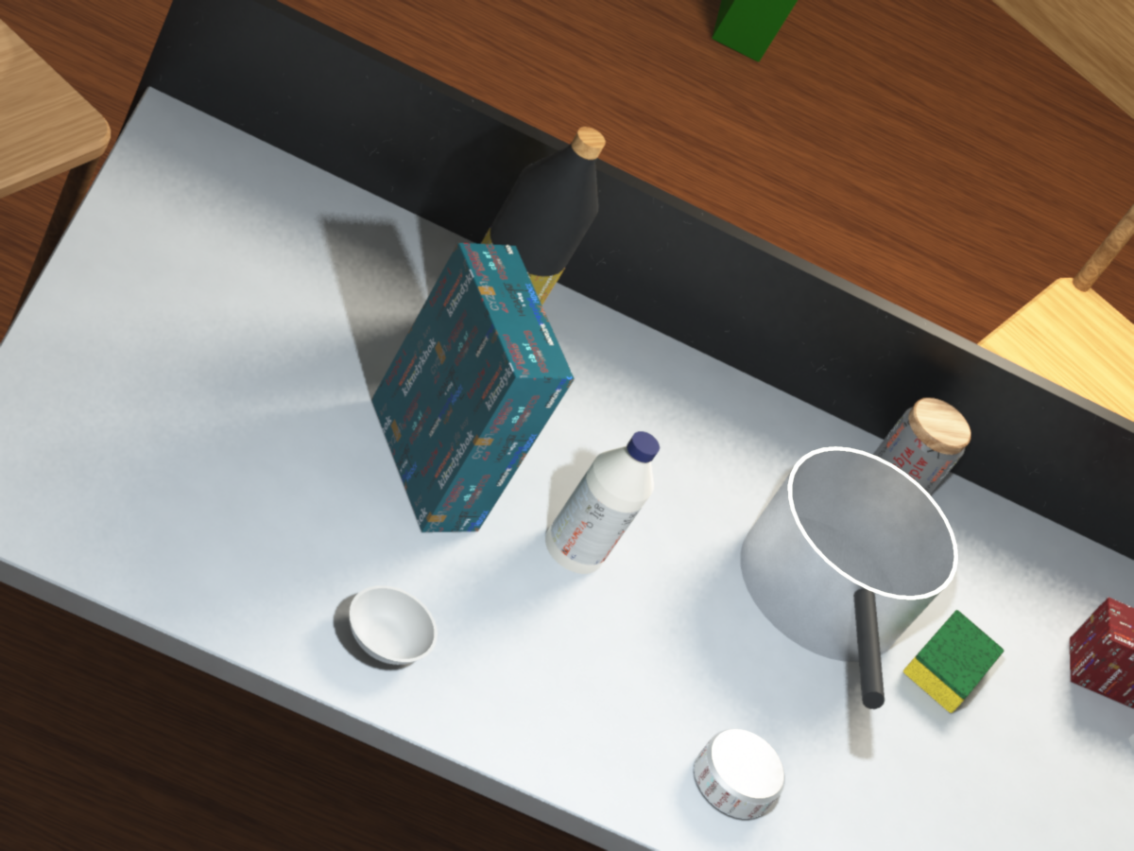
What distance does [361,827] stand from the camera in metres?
2.961

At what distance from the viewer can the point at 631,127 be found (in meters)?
4.207

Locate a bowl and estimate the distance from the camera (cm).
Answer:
[392, 625], 226.6 cm

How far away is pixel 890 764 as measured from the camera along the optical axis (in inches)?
95.78

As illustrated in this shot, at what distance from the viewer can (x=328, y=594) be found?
2263 mm

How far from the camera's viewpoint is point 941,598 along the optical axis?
2639 mm

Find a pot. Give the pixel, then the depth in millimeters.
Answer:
(860, 540), 2629 millimeters

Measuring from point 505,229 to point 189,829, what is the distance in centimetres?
88.5

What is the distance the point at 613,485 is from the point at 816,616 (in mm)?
277

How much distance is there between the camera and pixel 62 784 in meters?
2.819

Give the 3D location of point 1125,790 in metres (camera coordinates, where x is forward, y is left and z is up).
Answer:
(2.557, -0.596, -0.390)

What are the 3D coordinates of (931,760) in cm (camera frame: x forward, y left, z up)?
(246.2, -37.5, -34.5)

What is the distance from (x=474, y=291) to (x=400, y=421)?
0.193 meters

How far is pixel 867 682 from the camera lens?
2291 mm

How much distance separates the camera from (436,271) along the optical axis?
8.665 feet

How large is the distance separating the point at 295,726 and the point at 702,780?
87.1 centimetres

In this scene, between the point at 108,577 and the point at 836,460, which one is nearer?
the point at 108,577

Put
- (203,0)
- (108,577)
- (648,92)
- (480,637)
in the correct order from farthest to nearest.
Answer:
(648,92), (203,0), (480,637), (108,577)
